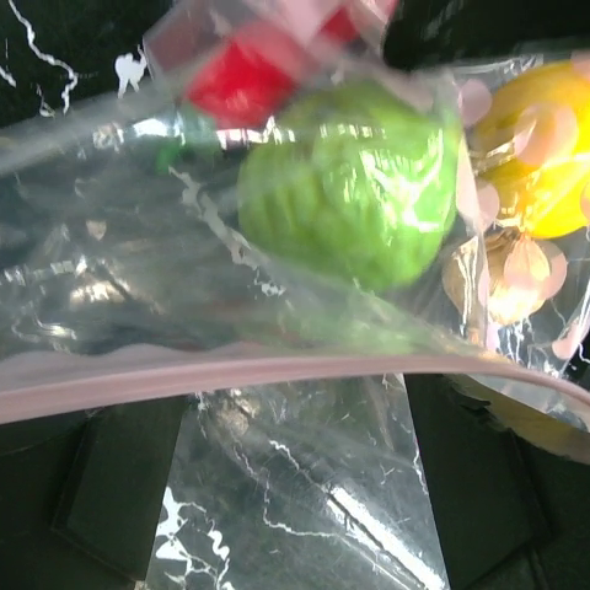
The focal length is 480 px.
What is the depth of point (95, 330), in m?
0.163
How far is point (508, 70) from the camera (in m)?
0.195
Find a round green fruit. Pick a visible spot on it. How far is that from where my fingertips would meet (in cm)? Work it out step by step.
Where the fingertips would meet: at (296, 361), depth ≈ 14.9 cm
Round green fruit: at (346, 196), depth ≈ 15.5 cm
Forward = object depth − fingertip depth = 15.5 − 14.9 = 0.6 cm
Right of the fingertips ≈ 1.6 cm
Down from the fingertips ≈ -5.3 cm
Total distance = √(forward² + right² + down²) = √(0.6² + 1.6² + (-5.3)²) = 5.6 cm
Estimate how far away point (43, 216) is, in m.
0.152
